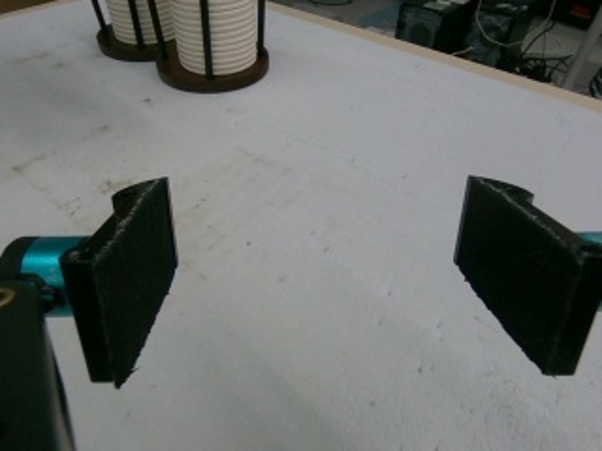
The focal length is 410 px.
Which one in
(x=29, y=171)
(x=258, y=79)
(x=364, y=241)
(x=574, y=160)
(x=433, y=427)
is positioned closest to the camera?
(x=433, y=427)

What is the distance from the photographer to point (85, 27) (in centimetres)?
46.4

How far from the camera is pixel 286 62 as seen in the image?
1.334 feet

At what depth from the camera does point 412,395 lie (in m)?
0.176

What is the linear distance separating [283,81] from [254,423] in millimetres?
302

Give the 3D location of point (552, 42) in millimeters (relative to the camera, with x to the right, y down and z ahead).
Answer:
(1159, -849, 1926)

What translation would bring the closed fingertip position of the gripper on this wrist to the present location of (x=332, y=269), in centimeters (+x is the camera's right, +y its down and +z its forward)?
(1.3, 1.7, 11.0)

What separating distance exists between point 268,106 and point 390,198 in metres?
0.144

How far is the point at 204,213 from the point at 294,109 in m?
0.139

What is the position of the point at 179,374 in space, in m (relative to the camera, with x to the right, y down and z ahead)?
(-0.053, 0.066, 0.177)

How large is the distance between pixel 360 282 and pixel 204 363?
0.088 metres

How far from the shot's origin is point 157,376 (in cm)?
17.6

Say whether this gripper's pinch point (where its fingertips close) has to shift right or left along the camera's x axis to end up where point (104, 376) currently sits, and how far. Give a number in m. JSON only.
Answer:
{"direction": "left", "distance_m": 0.041}

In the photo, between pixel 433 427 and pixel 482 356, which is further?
pixel 482 356

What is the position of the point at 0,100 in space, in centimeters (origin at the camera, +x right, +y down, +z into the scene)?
(-26.0, -10.8, 34.0)

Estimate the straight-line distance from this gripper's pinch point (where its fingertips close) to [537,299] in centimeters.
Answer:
5.3

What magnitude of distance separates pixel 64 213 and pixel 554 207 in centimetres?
30.7

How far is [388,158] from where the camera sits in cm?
29.7

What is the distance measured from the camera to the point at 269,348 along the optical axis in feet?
0.618

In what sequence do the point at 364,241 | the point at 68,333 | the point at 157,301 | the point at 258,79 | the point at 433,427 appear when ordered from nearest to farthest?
the point at 157,301, the point at 433,427, the point at 68,333, the point at 364,241, the point at 258,79

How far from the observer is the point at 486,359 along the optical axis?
0.621 feet

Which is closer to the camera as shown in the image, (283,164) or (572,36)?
(283,164)

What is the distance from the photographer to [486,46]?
152.0 centimetres

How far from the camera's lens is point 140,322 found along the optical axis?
0.086m

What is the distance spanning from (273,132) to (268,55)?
12.1cm

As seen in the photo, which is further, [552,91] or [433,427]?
[552,91]

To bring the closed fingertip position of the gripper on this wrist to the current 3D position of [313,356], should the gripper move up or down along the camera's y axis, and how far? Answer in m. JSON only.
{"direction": "down", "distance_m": 0.053}
